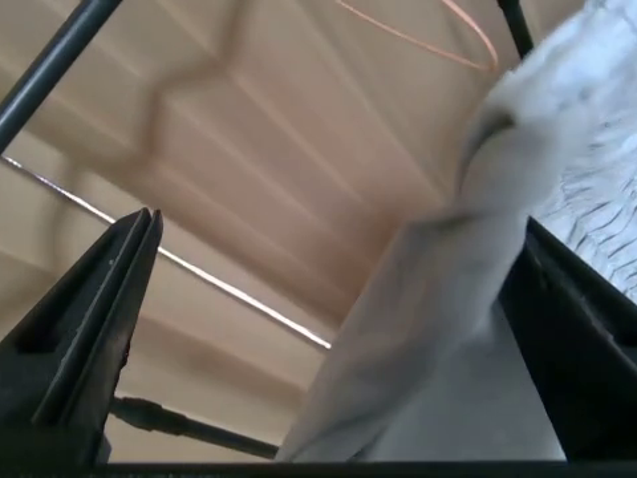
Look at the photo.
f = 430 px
Is the distance from the camera to pixel (328, 272) greater than the distance to pixel (223, 286)? (Y/N) Answer: Y
i need the depth for pixel (82, 214) Answer: 54.3 centimeters
How do pixel (285, 55) and pixel (41, 140) compare, which is closer to the camera? Answer: Pixel (41, 140)
Tell me the distance between pixel (285, 55) and pixel (41, 140). Answer: 36.1 centimeters
which one is more distant pixel (268, 173) or pixel (3, 39) Answer: Pixel (268, 173)
Give me the direct distance from pixel (223, 286) to pixel (268, 173). Answer: 20.2 centimeters
Find the distance between pixel (328, 272) and pixel (82, 214). Answer: 48.7 centimeters
